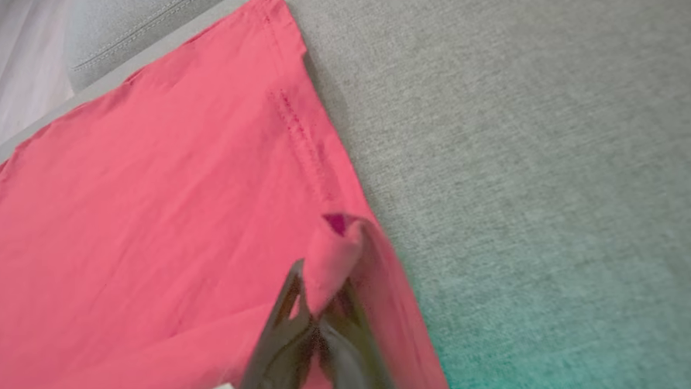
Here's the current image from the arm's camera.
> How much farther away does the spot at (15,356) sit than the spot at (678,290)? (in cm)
The spot at (15,356) is 4.6 cm farther back.
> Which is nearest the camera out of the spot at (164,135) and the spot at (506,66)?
That would be the spot at (506,66).
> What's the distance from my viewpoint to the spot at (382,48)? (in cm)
Roughly 17.3 cm.
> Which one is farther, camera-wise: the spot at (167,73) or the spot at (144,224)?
It's the spot at (167,73).
